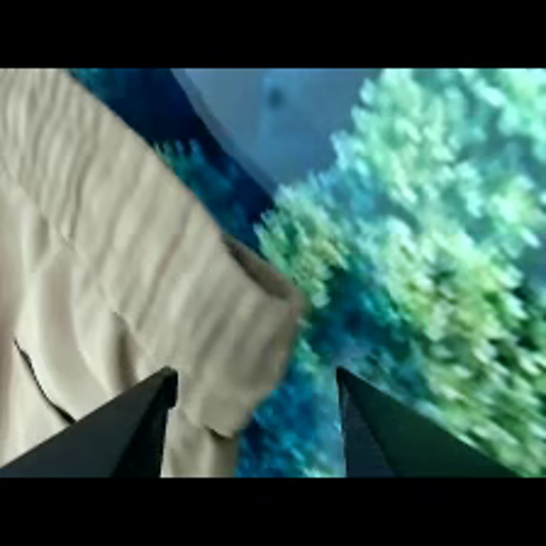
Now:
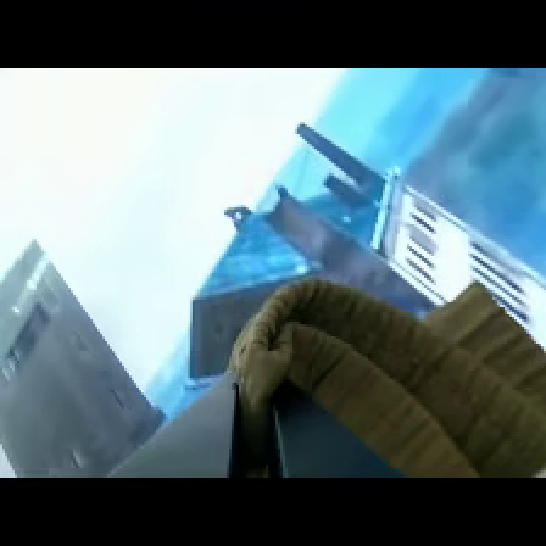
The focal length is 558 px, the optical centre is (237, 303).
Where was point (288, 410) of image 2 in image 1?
on the gripper
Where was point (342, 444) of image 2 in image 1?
on the gripper
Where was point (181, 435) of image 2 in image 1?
on the gripper
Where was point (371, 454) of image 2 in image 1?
on the gripper
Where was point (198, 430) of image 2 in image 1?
on the gripper
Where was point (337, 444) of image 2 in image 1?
on the gripper
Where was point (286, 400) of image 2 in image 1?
on the gripper
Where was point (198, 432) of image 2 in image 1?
on the gripper
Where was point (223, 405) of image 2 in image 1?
on the gripper
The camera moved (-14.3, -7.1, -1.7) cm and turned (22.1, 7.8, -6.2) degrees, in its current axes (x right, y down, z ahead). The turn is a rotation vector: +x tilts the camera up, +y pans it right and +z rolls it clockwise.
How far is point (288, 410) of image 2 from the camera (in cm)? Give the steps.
Same point in image 1: it moves with the camera, so can't triangulate
Depth ~ 13.2 cm
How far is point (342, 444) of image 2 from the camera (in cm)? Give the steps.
Same point in image 1: it moves with the camera, so can't triangulate
Depth ~ 11.4 cm
